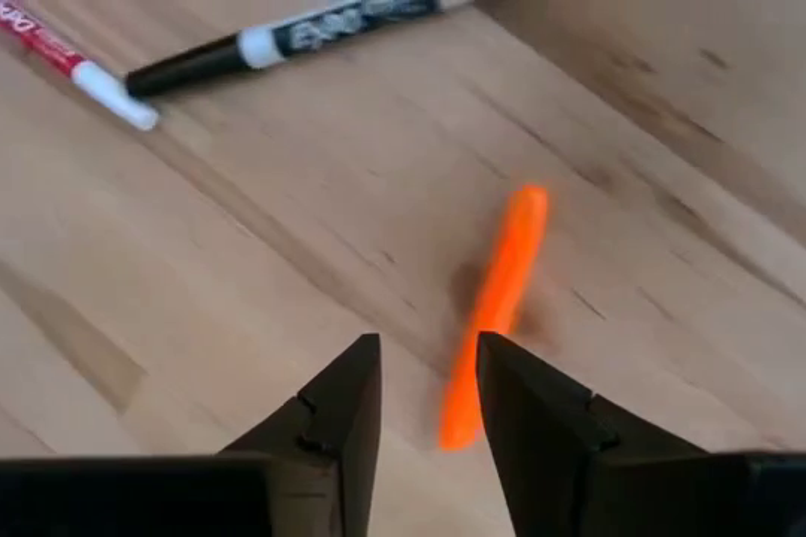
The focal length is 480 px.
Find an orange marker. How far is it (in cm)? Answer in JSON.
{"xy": [500, 299], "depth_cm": 14.2}
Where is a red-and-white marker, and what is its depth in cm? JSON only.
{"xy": [51, 54], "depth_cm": 16.4}
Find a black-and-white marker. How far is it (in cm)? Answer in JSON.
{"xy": [288, 36], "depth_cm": 13.8}
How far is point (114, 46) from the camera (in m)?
0.167
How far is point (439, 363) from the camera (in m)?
0.162
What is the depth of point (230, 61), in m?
0.146
